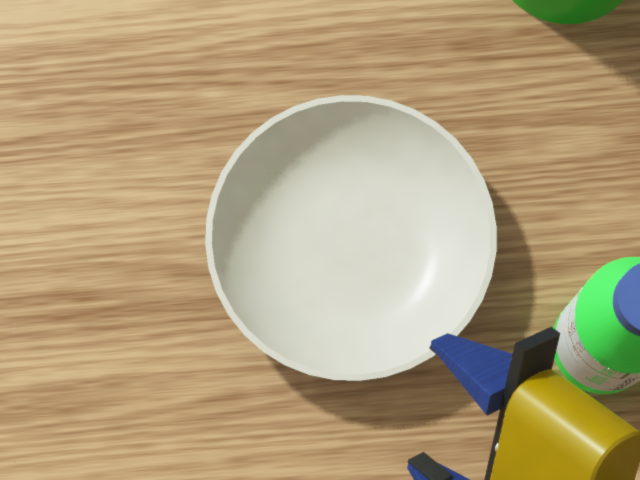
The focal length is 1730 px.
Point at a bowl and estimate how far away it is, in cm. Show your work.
Location: (350, 237)
Endpoints: (206, 231), (495, 244)
Apparent size = sqrt((495 - 206)^2 + (244 - 231)^2) = 289 px
Real size ≈ 13.6 cm
Depth = focal length * real size / apparent size = 1730 * 13.6 / 289 = 81.4 cm
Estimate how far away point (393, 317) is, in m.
0.834
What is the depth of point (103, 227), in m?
0.850
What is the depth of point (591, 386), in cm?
81.4
